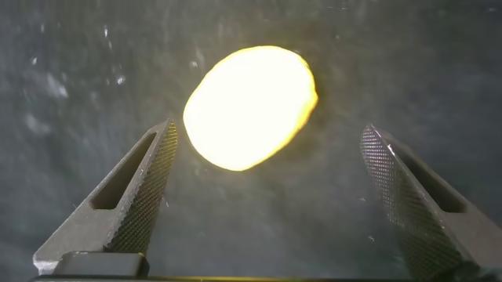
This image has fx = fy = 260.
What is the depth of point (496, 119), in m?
0.149
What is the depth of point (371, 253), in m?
0.192
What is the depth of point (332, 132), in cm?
17.3
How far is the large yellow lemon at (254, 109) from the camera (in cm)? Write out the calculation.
Real span ~ 5.7 cm
Opposite edges: (213, 68), (287, 142)
Span in pixels = sqrt((287 - 213)**2 + (142 - 68)**2) = 105 px
Depth = focal length * real span / span in pixels = 260 * 5.7 / 105 = 14.1 cm
